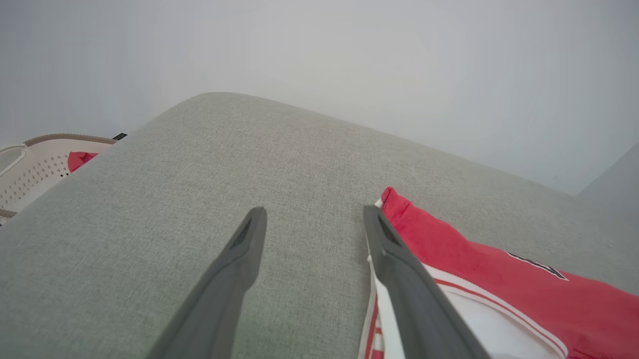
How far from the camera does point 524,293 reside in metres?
0.21

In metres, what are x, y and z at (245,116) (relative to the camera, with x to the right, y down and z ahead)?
(-0.105, -0.081, 0.353)

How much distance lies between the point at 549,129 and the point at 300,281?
2.414ft

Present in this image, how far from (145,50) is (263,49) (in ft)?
0.99

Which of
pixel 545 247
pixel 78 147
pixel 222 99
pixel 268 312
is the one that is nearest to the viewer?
pixel 268 312

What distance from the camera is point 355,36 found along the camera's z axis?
0.51 meters

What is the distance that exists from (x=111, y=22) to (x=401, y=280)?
800mm

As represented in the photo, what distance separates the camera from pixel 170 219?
0.661 ft

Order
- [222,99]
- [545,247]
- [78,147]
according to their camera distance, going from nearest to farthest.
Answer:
[545,247] < [222,99] < [78,147]

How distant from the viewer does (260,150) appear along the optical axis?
292mm

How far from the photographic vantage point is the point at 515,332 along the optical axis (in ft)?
0.62

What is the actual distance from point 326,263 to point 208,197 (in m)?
0.12

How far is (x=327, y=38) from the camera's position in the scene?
51.9cm

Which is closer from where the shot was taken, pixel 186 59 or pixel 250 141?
pixel 250 141

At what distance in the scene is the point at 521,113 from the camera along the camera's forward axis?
0.57 metres

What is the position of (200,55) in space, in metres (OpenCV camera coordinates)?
(-0.282, -0.280, 0.575)

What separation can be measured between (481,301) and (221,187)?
0.837 feet

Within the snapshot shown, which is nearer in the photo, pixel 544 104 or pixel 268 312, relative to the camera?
pixel 268 312

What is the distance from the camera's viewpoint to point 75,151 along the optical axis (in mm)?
499

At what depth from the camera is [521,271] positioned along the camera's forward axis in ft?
0.74

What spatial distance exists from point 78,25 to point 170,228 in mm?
675

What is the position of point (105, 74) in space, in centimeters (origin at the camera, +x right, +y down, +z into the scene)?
(-56.4, -26.0, 62.0)
